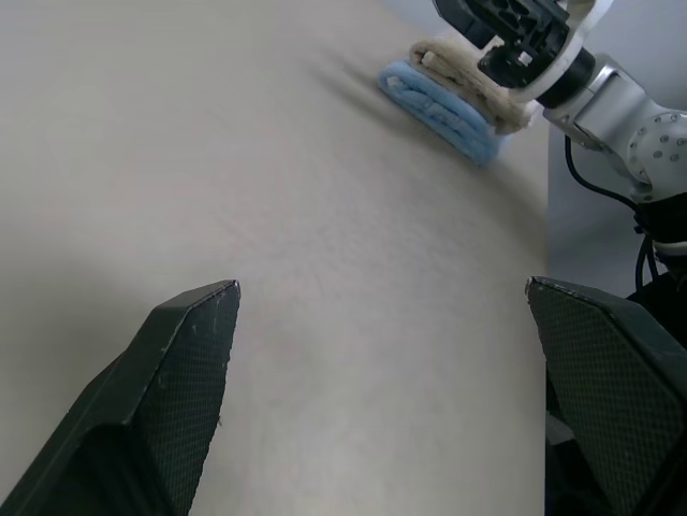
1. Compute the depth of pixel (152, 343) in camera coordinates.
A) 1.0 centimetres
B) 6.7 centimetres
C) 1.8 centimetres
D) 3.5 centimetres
B
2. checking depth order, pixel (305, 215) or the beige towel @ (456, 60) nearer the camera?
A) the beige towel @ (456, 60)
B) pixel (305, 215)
B
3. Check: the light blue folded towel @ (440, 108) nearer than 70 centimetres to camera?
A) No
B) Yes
B
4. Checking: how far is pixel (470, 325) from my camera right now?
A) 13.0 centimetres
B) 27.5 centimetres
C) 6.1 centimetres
B
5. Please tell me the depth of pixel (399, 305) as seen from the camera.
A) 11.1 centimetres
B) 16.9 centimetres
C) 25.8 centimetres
C
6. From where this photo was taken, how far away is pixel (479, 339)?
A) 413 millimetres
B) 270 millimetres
B
